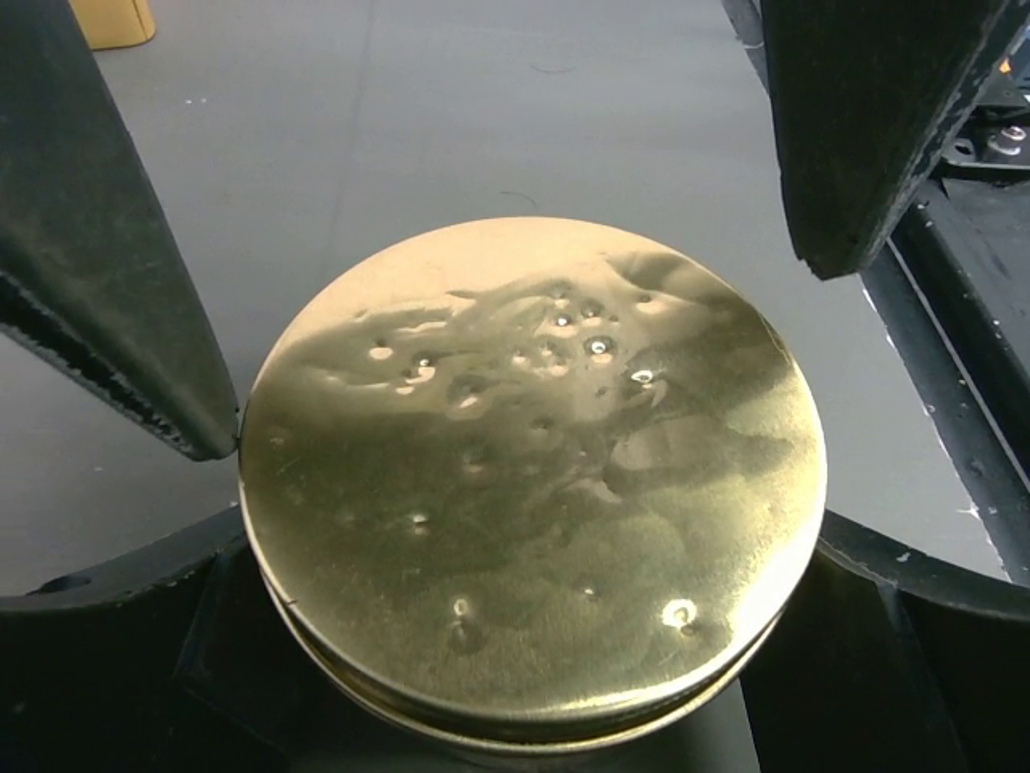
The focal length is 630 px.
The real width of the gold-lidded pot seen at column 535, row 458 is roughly 77mm.
